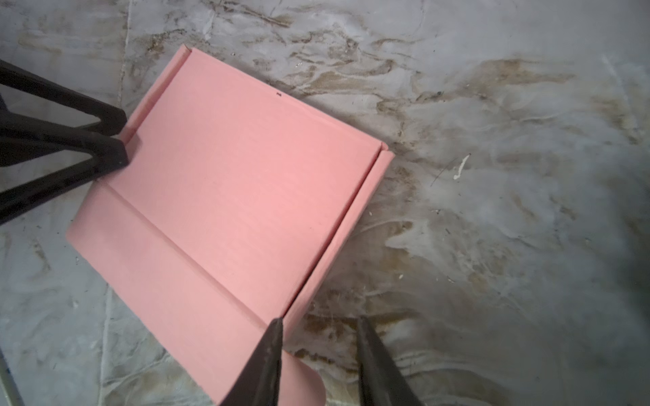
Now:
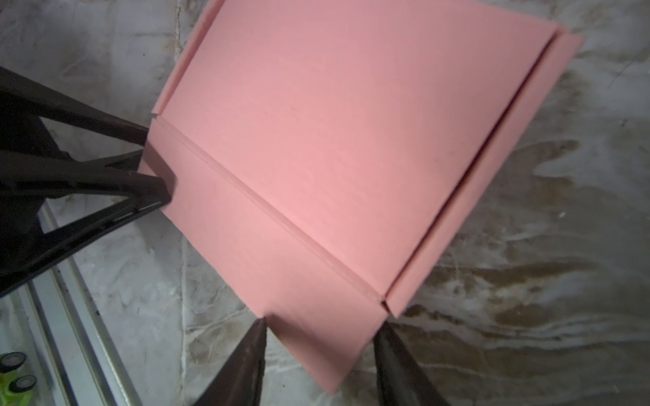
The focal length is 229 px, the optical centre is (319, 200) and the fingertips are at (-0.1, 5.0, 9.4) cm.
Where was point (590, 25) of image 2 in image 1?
[423, 140]
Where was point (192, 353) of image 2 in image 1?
[107, 405]
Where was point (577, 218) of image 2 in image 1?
[409, 279]
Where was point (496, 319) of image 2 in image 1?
[356, 358]
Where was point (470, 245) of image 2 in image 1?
[341, 299]
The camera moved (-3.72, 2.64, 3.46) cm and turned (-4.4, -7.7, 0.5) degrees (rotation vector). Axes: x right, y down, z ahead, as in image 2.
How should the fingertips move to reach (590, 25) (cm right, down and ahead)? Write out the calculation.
In image 1: (423, 140)
Lens distortion: small
Corrected for the turn = (423, 140) rotated by (4.4, 7.7, -0.5) degrees = (465, 114)
Parallax in x = 465 - 590 = -125 px
Pixels from centre = 465 - 319 = 146 px
Depth = (focal length · move right - pixels from centre · move ahead) / parallax = (229 · (-3.72) - 146 · 3.46) / (-125) = (-851.88 - 505.16) / (-125) = -1357.04 / (-125) = 10.9 cm
Right of the camera ≈ 13.0 cm
Down from the camera ≈ -7.8 cm
From the fingertips = (right, down, depth) - fingertips = (13.0, -7.8, 10.9) - (-0.1, 5.0, 9.4) = (13.1, -12.8, 1.5) cm
Between the fingers? no
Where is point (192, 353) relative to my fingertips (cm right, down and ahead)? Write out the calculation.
In image 1: (107, 405)
Lens distortion: small
Corrected for the turn = (107, 405) rotated by (4.4, 7.7, -0.5) degrees = (169, 359)
Parallax in x = 169 - 192 = -23 px
Pixels from centre = 169 - 319 = -150 px
Depth = (focal length · move right - pixels from centre · move ahead) / parallax = (229 · (-3.72) - (-150) · 3.46) / (-23) = (-851.88 - (-519)) / (-23) = -332.88 / (-23) = 14.5 cm
Right of the camera ≈ -8.1 cm
Down from the camera ≈ 9.1 cm
From the fingertips = (right, down, depth) - fingertips = (-8.1, 9.1, 14.5) - (-0.1, 5.0, 9.4) = (-8.0, 4.1, 5.1) cm
Between the fingers? no
